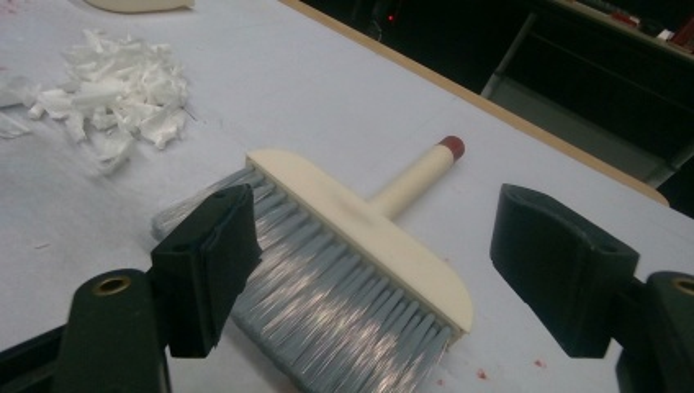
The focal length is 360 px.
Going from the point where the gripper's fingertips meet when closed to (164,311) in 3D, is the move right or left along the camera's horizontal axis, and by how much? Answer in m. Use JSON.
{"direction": "left", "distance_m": 0.042}

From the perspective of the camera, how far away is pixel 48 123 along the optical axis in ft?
0.726

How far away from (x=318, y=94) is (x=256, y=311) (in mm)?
240

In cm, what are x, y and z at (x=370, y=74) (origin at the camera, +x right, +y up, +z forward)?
(2.9, 14.2, 41.6)

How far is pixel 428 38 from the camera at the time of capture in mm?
1752

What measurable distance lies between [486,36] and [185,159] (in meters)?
1.642

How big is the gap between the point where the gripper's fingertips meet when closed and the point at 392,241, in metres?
0.092

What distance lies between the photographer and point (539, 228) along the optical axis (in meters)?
0.080

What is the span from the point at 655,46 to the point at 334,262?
4.210 feet

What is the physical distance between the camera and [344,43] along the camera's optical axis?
0.468m

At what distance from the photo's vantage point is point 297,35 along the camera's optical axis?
1.447 ft

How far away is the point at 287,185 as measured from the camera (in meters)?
0.210

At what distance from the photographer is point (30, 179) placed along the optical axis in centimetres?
18.9

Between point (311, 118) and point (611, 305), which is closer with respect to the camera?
point (611, 305)

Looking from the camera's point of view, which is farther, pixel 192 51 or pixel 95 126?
pixel 192 51

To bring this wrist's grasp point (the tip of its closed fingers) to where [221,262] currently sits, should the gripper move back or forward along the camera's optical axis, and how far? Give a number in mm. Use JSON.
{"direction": "back", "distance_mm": 38}

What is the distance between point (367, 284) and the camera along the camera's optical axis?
0.186 metres

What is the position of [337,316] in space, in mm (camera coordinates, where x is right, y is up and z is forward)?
(-4, -57, 168)

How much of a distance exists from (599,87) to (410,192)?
148.0 centimetres

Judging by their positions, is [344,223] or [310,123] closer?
[344,223]

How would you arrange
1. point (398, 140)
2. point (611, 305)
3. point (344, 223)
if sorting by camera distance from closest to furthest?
1. point (611, 305)
2. point (344, 223)
3. point (398, 140)

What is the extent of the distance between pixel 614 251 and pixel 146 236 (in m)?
0.195

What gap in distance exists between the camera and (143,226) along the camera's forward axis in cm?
18.8

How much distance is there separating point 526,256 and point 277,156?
172 mm

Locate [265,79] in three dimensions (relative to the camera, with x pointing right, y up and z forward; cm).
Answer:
(-7.6, 11.1, 33.8)

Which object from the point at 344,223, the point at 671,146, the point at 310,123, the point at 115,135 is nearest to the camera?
the point at 344,223

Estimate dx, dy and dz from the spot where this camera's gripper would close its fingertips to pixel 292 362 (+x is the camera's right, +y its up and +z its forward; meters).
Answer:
(-0.031, -0.063, 0.035)
